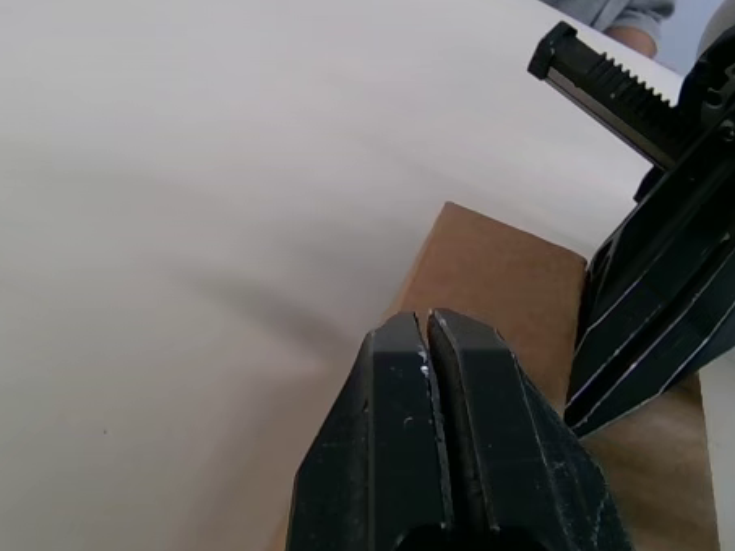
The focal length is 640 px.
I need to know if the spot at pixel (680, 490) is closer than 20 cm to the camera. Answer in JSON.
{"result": true}

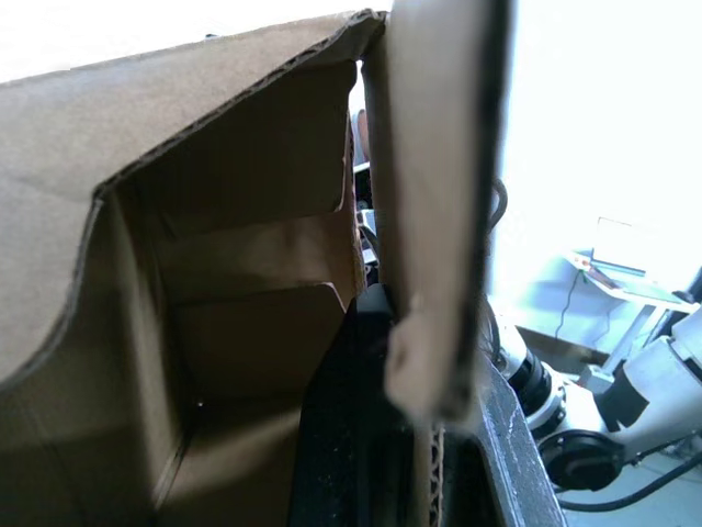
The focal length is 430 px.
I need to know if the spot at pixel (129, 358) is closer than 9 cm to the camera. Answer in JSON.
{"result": false}

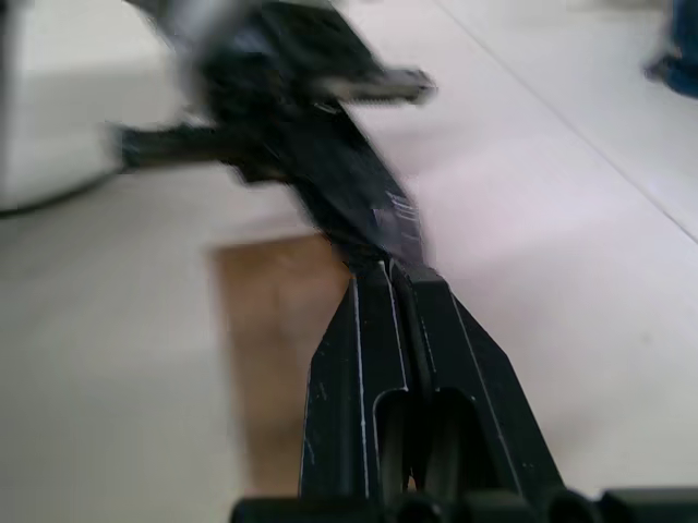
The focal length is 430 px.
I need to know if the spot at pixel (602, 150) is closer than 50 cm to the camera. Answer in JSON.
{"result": true}

